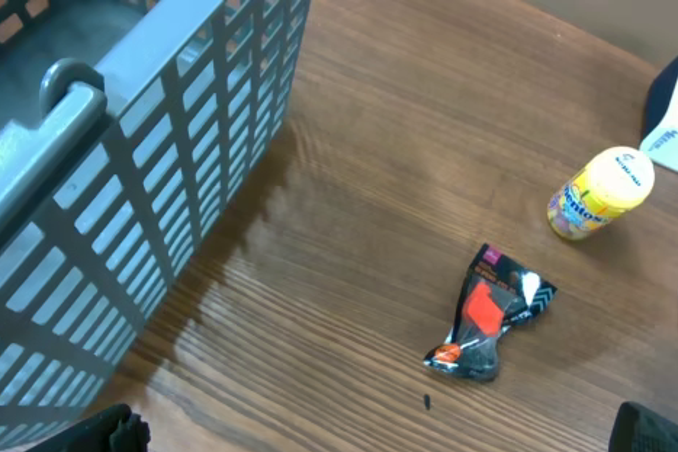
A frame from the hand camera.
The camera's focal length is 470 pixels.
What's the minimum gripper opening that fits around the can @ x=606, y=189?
Around 5.3cm.
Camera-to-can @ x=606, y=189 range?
Around 41.8cm.
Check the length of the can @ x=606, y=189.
Around 10.8cm.
